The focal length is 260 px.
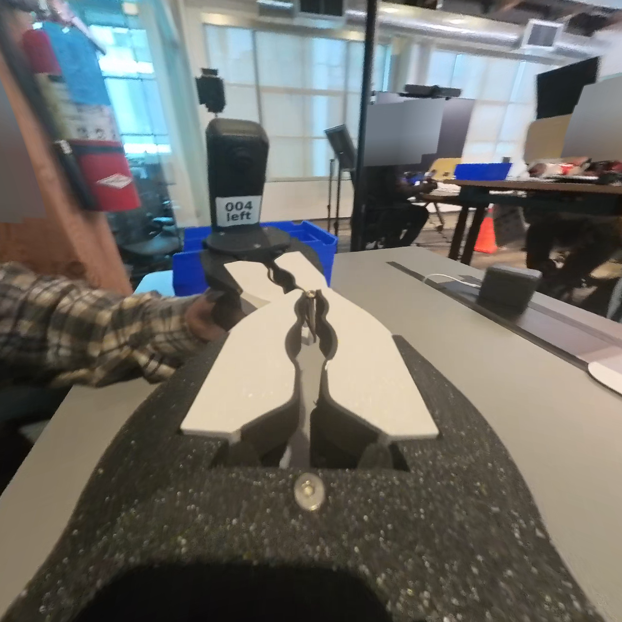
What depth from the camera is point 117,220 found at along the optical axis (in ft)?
6.969

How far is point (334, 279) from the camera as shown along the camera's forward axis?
58.1 cm

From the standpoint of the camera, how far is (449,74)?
4746 millimetres

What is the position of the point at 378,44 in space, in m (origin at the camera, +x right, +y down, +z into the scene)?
(1.111, -4.403, 4.312)

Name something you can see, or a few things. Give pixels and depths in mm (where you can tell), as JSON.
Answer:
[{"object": "small grey box", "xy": [508, 286], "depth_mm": 450}, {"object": "screw", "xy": [313, 314]}]

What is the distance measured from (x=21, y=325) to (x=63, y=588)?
1.286 feet

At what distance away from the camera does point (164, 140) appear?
3.833 metres

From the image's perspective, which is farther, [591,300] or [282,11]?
[282,11]

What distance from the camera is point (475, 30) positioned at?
3.885 meters

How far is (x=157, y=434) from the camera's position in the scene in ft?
0.204

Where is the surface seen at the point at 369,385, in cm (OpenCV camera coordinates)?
(1.7, 2.2, 7.6)

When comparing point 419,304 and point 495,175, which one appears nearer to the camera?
point 419,304

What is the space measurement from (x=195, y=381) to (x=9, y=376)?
390mm

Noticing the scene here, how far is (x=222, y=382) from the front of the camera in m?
0.075

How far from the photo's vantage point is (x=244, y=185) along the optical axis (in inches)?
8.47

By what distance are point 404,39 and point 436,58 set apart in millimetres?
776

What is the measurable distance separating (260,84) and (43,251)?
505.9cm

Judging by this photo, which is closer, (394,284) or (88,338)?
(88,338)
